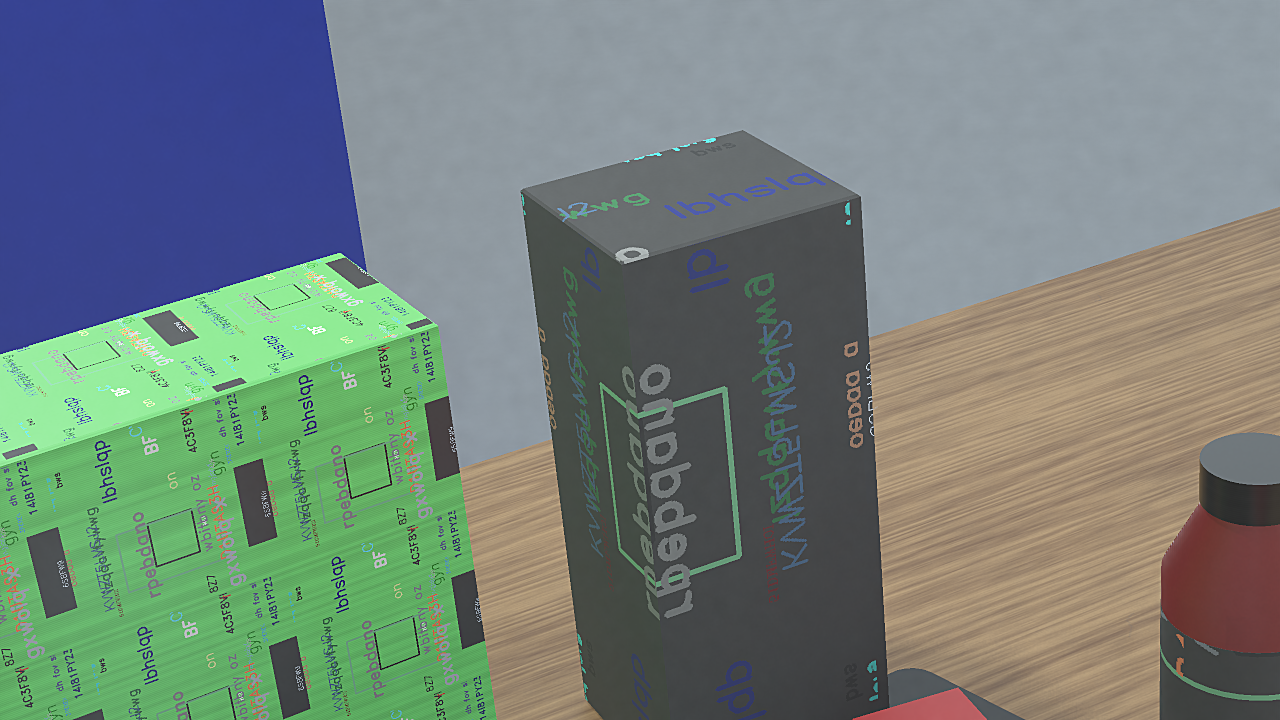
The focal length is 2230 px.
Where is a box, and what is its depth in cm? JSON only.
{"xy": [713, 433], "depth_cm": 64.4}
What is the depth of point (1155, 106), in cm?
312.7
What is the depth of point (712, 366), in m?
0.636
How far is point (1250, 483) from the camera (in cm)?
60.4
